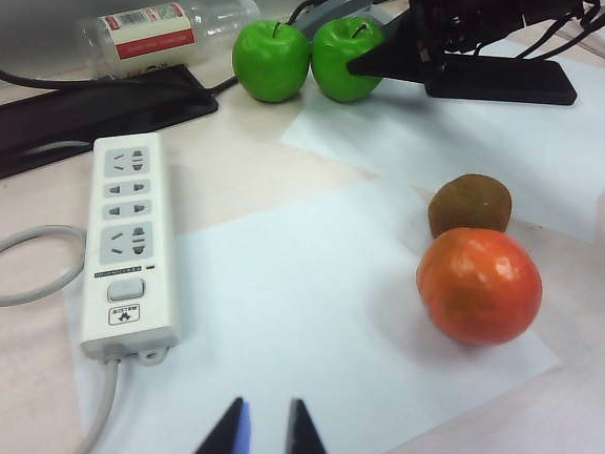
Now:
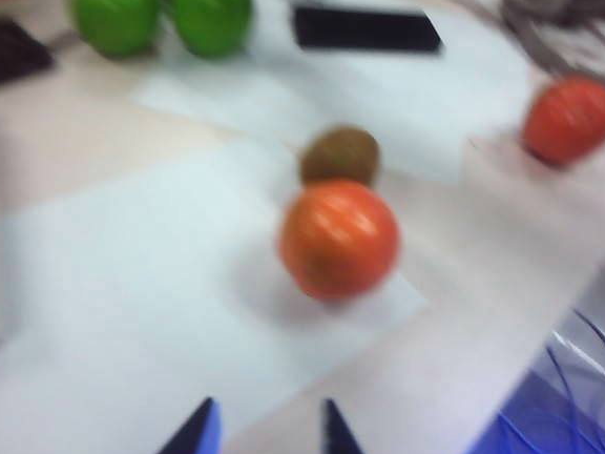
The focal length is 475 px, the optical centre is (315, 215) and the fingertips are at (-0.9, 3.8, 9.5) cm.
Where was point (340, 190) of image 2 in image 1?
[481, 237]
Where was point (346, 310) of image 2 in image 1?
[480, 357]
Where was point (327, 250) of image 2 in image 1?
[472, 292]
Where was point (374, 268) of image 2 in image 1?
[516, 316]
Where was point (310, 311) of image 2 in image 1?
[446, 352]
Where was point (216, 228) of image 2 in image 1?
[354, 262]
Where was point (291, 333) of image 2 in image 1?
[427, 370]
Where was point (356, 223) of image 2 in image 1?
[501, 268]
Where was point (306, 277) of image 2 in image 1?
[446, 318]
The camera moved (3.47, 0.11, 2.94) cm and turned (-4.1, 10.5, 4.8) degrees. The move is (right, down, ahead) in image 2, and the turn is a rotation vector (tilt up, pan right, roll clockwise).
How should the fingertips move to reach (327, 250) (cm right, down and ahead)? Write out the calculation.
Match in image 1: (472, 292)
Lens distortion: small
Without the rotation = (472, 292) rotated by (4.1, -10.5, -4.8) degrees = (383, 246)
Disparity in x = 383 - 327 = 56 px
Pixels from centre = 383 - 315 = 68 px
Depth = (focal length × move right - pixels from centre × move ahead) / disparity = (475 × 3.47 - 68 × 2.94) / 56 = (1648.25 - 199.92) / 56 = 1448.33 / 56 = 25.9 cm
Right of the camera = (x - centre x) × depth / focal length = (327 - 315) × 25.9 / 475 = 0.7 cm
Down from the camera = (y - centre y) × depth / focal length = (250 - 215) × 25.9 / 475 = 1.9 cm
Offset = (right, down, depth) - fingertips = (0.7, 1.9, 25.9) - (-0.9, 3.8, 9.5) = (1.6, -1.9, 16.4) cm
Would the fingertips close on that exact spot? no
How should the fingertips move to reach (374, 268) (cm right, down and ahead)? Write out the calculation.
Match in image 1: (516, 316)
Lens distortion: small
Without the rotation = (516, 316) rotated by (4.1, -10.5, -4.8) degrees = (424, 264)
Disparity in x = 424 - 374 = 50 px
Pixels from centre = 424 - 315 = 109 px
Depth = (focal length × move right - pixels from centre × move ahead) / disparity = (475 × 3.47 - 109 × 2.94) / 50 = (1648.25 - 320.46) / 50 = 1327.79 / 50 = 26.6 cm
Right of the camera = (x - centre x) × depth / focal length = (374 - 315) × 26.6 / 475 = 3.3 cm
Down from the camera = (y - centre y) × depth / focal length = (268 - 215) × 26.6 / 475 = 3.0 cm
Offset = (right, down, depth) - fingertips = (3.3, 3.0, 26.6) - (-0.9, 3.8, 9.5) = (4.2, -0.8, 17.1) cm
Would the fingertips close on that exact spot? no
